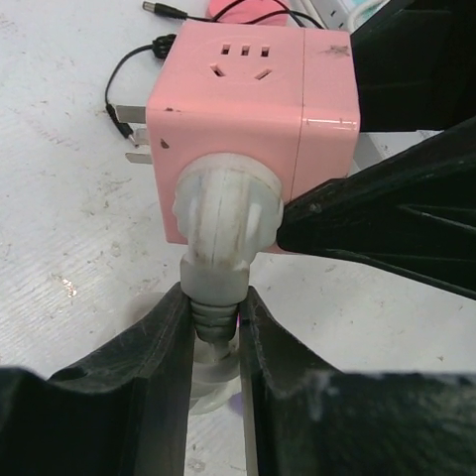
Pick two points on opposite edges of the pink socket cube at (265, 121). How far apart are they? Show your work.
Actual size ≈ 5.8 cm
Opposite edges: (150, 137), (358, 109)
Apparent size = √((358 − 150)² + (137 − 109)²) = 210 px
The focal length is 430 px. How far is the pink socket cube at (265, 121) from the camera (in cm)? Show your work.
Distance = focal length × actual size / apparent size = 430 × 5.8 / 210 = 11.9 cm
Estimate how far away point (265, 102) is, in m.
0.12
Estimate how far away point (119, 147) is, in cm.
31.0
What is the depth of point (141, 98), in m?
0.32
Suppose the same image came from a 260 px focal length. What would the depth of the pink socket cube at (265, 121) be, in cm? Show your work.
Distance = focal length × actual size / apparent size = 260 × 5.8 / 210 = 7.2 cm
